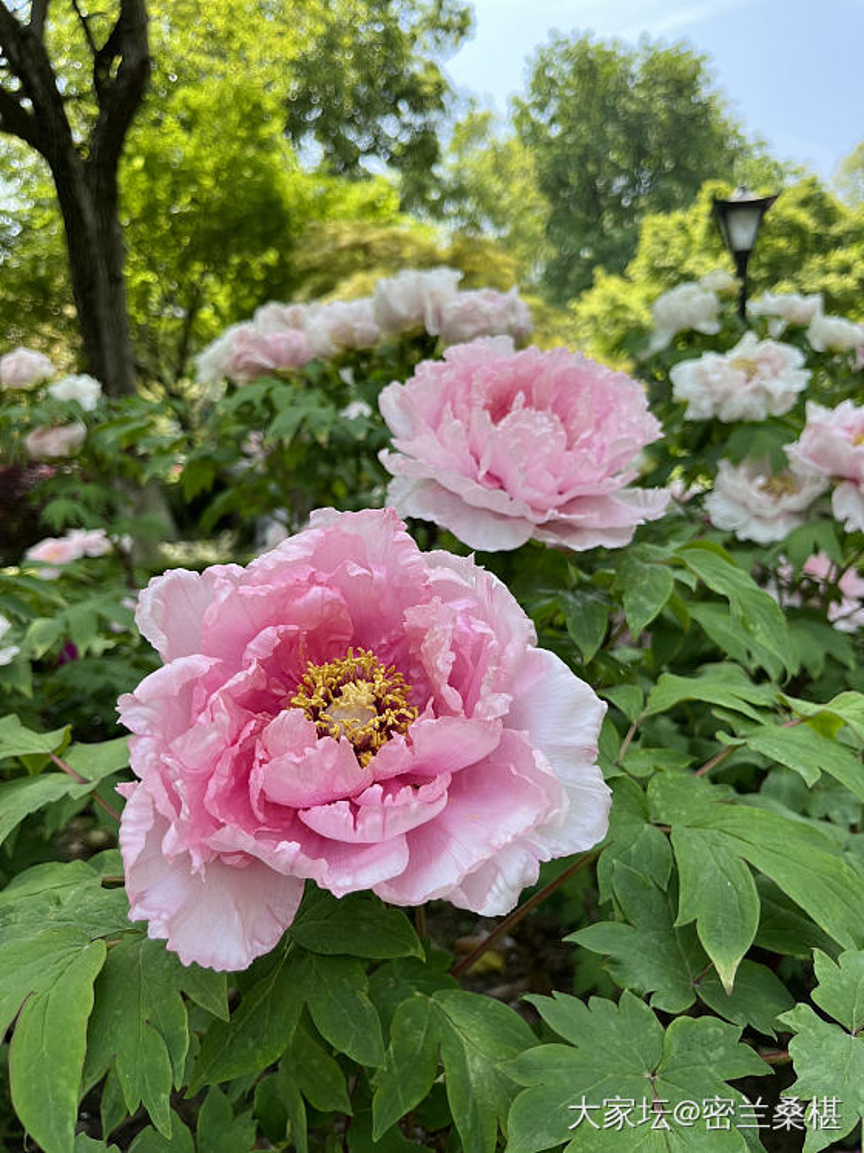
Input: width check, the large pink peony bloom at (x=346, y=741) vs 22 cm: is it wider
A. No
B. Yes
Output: A. No
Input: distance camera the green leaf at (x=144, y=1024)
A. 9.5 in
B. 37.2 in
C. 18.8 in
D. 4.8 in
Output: C. 18.8 in
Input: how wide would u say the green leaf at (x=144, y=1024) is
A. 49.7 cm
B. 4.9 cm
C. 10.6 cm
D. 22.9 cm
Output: B. 4.9 cm
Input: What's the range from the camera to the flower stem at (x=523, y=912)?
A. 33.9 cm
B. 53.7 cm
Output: B. 53.7 cm
